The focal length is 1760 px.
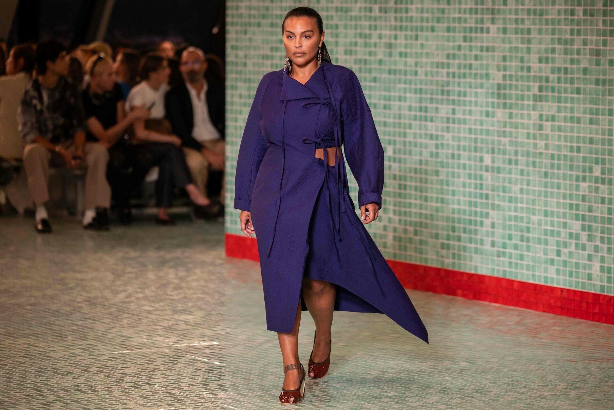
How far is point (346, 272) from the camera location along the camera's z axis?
6986 millimetres

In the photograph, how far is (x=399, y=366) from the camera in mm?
7819

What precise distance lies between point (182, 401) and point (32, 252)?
6.10 m

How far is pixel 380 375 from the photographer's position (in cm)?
757

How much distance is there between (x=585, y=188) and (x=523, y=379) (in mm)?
1998

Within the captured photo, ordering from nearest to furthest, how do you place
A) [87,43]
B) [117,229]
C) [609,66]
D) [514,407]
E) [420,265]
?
1. [514,407]
2. [609,66]
3. [420,265]
4. [117,229]
5. [87,43]

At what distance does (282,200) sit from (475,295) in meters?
3.58

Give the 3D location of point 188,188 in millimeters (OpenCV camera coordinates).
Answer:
(-1036, -148, 15312)

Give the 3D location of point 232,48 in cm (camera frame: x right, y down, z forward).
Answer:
(-53, -111, 1248)

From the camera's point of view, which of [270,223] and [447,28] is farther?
[447,28]

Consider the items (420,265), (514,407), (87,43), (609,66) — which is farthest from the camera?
(87,43)

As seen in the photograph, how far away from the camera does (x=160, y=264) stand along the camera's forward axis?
1216cm

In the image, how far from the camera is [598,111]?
9018mm

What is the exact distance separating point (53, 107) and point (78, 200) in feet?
4.54

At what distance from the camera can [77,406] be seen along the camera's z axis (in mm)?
6782

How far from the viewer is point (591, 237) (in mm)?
9174

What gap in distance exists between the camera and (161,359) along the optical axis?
8.00 metres

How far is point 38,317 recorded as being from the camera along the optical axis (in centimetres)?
948

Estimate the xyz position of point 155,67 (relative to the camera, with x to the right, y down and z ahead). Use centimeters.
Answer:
(-136, -123, 1574)

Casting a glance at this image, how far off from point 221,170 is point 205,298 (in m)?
6.02

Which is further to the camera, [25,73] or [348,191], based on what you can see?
[25,73]

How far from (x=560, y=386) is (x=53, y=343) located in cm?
259
